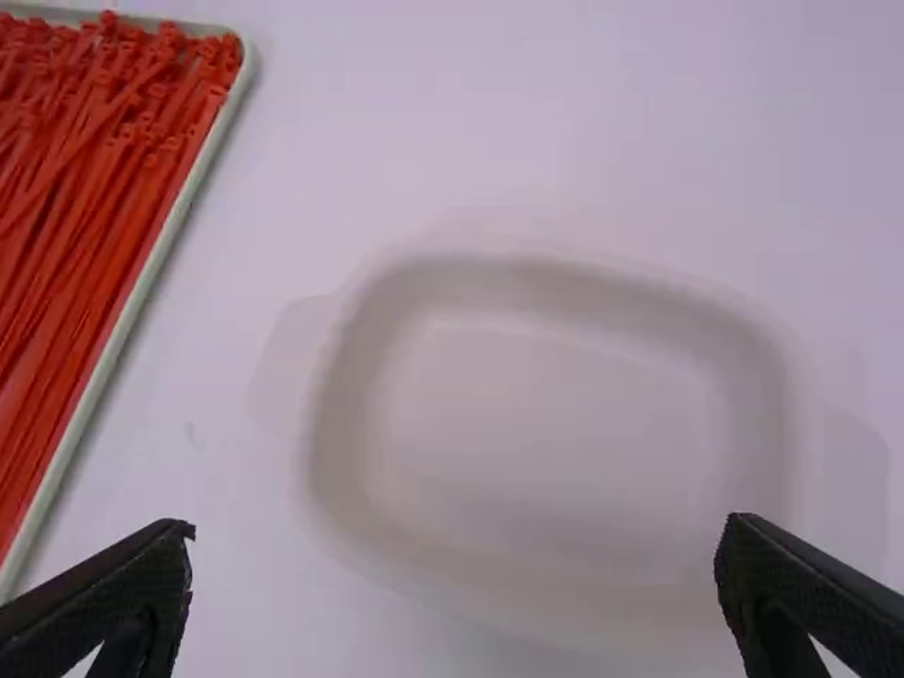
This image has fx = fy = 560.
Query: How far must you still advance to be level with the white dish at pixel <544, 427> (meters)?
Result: 0.137 m
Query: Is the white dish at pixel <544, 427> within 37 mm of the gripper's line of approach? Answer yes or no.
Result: No
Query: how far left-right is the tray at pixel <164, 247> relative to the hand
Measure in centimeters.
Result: Left 16.0 cm
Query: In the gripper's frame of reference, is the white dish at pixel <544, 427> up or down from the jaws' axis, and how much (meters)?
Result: Down 0.068 m
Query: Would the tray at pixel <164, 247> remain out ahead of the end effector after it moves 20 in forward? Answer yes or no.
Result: No
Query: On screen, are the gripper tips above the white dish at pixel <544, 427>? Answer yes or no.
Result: No
